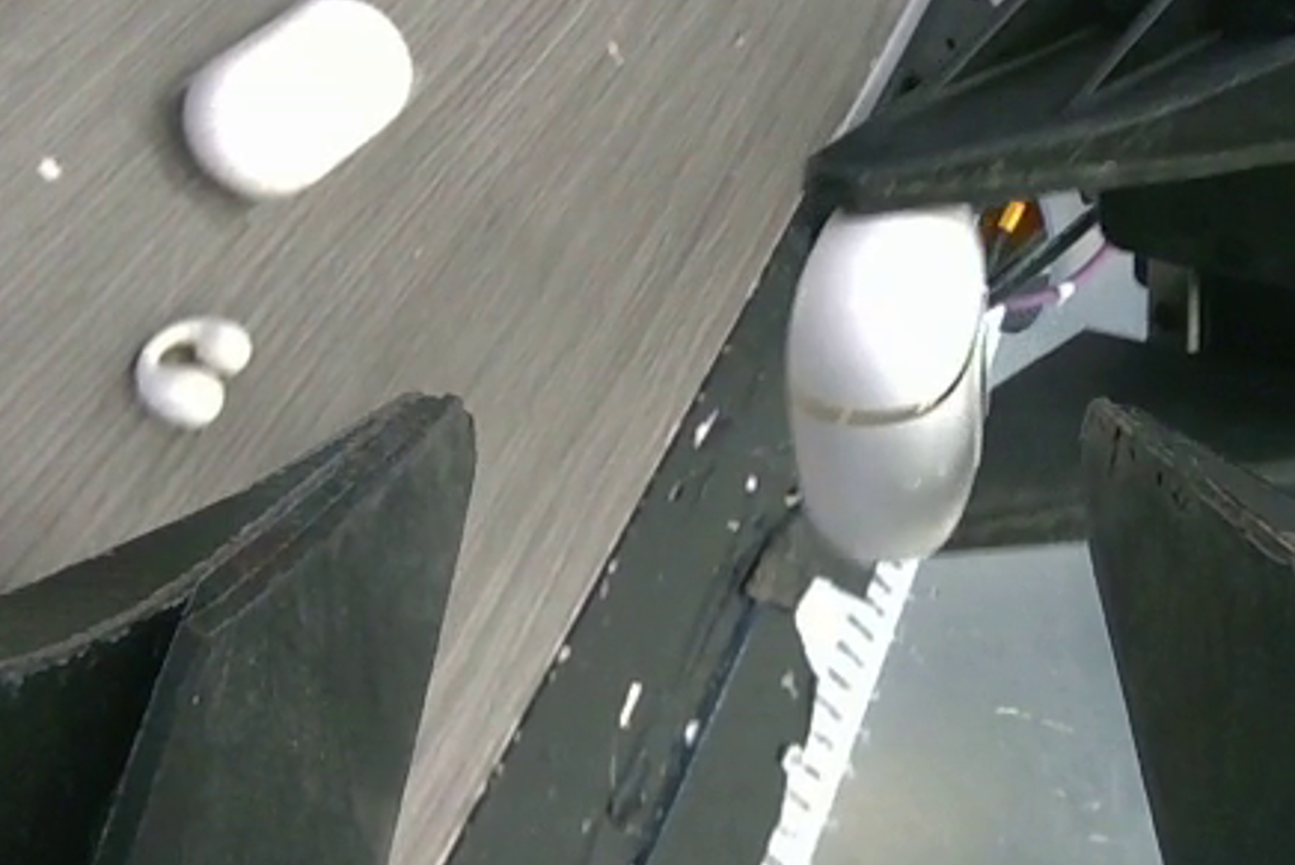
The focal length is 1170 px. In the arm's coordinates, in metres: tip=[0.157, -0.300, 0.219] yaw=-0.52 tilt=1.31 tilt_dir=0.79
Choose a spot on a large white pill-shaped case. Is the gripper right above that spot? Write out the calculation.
Large white pill-shaped case: at (277, 111)
Going straight down, the gripper lands at: (772, 423)
Offset right in the image ≈ -0.008 m
Offset up in the image ≈ 0.107 m
Image right, in the arm's axes = (cos(yaw), sin(yaw)) = (cos(-0.52), sin(-0.52)) = (0.868, -0.497)
Image up, in the arm's axes = (-sin(yaw), cos(yaw)) = (0.497, 0.868)
Move = offset right · image right + offset up · image up = -0.008 · (0.868, -0.497) + 0.107 · (0.497, 0.868) = (0.046, 0.097) m
Target = tip + move = (0.157, -0.300) + (0.046, 0.097) = (0.203, -0.203) m
Distance to move = √(0.046² + 0.097²) = 0.107 m
Lined up (within 0.02 m)? 0.107 ≥ 0.02, so no
